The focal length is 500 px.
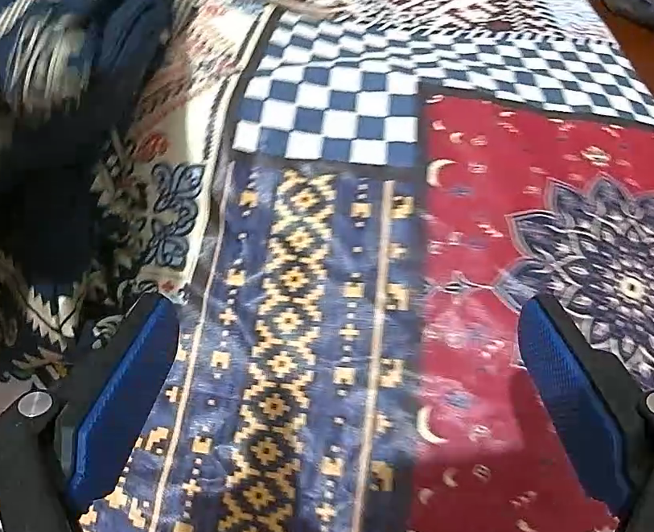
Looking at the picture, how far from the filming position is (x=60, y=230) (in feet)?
0.588

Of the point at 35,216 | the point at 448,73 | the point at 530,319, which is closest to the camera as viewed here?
the point at 530,319

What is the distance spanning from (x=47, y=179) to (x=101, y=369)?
12.4 centimetres

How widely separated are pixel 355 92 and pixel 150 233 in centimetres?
12.1

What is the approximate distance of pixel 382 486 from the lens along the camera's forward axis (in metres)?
0.167

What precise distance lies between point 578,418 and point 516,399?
0.313 ft

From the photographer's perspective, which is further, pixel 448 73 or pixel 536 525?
pixel 448 73

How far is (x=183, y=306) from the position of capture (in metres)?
0.201

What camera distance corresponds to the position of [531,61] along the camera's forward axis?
0.278 meters

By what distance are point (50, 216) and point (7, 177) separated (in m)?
0.028

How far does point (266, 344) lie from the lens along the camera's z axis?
0.197 metres

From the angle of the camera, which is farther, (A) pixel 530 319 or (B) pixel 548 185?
(B) pixel 548 185

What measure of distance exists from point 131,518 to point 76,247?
0.108 meters

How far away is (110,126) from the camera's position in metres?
0.192

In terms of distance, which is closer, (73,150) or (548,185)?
(73,150)

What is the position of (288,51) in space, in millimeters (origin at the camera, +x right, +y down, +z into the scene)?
(-23, -120, 260)

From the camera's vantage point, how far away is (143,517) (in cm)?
16.0

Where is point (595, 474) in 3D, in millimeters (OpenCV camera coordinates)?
(45, 38, 72)

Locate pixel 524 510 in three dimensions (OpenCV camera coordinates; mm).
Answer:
(68, 91, 153)

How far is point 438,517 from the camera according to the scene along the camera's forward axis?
0.158m

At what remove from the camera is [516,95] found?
0.243 metres

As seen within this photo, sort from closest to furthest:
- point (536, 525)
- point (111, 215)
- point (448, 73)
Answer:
point (536, 525) → point (111, 215) → point (448, 73)

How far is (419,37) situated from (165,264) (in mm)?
221
